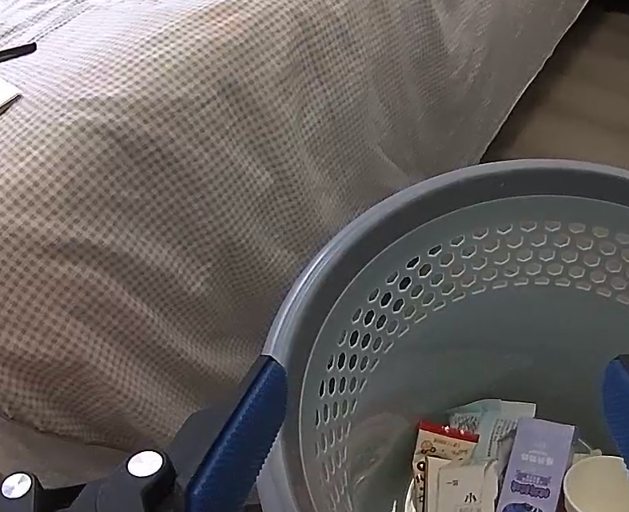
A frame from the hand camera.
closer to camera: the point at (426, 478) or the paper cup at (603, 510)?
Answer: The paper cup at (603, 510).
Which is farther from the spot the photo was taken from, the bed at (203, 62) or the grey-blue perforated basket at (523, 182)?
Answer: The bed.
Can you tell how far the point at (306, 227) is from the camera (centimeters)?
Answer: 45.8 cm.
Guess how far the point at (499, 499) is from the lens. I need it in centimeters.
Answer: 31.0 cm.
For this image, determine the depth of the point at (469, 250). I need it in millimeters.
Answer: 272 mm.
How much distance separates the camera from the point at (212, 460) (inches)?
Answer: 3.3 in.
